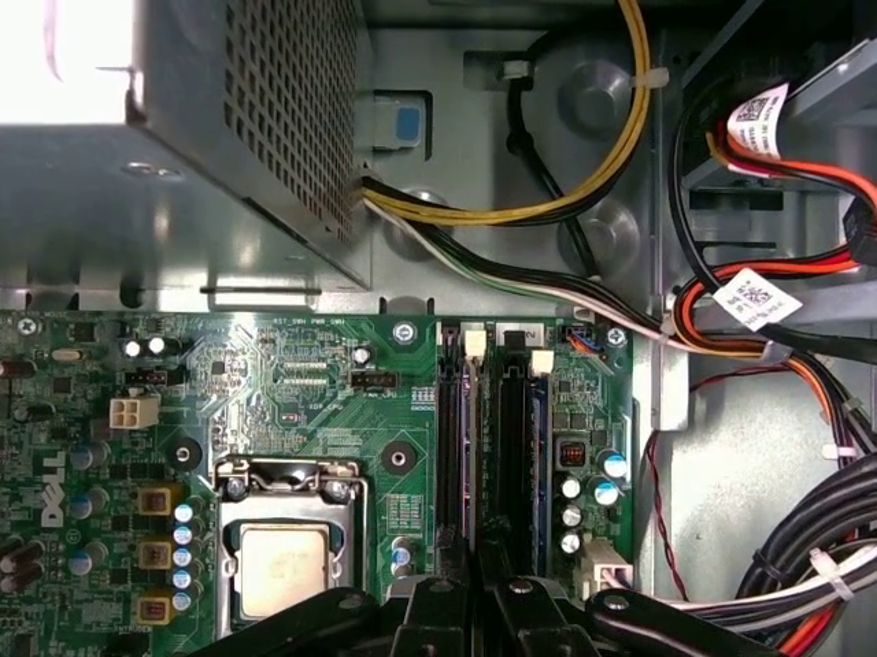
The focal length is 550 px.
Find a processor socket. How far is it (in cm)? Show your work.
Position in the image: (284, 560)
Edge pixels: (237, 571), (328, 573)
Size in pixels = √((328 - 237)² + (573 - 571)²) = 91 px
Physical size ≈ 3.0 cm
Depth = focal length × physical size / size in pixels = 550 × 3.0 / 91 = 18.1 cm
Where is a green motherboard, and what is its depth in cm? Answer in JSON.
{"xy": [139, 416], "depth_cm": 17.7}
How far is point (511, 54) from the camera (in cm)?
20.0
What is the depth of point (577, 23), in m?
0.194
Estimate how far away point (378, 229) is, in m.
0.197
